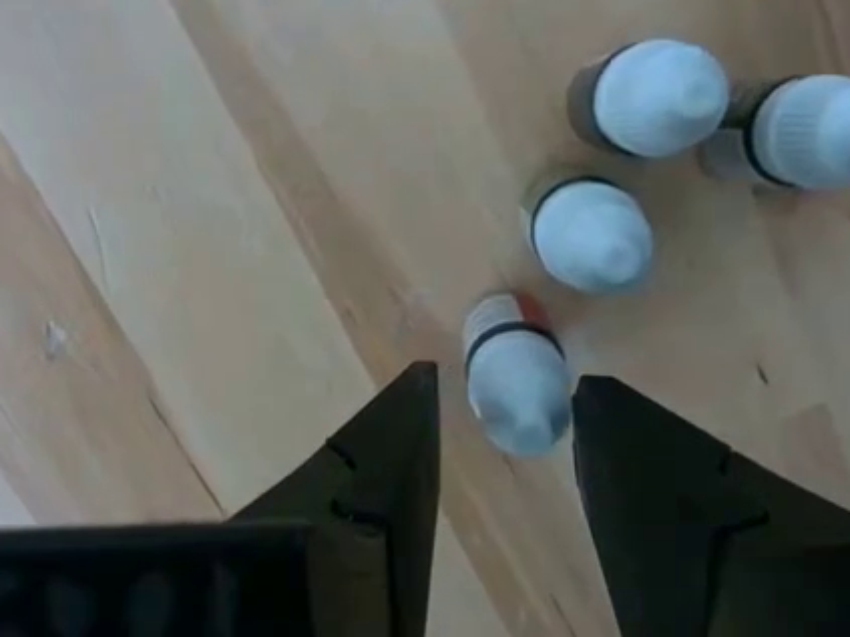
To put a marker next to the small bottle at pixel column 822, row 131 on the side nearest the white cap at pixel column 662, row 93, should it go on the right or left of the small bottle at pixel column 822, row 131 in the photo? Left.
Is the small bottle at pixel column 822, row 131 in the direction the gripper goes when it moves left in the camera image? No.
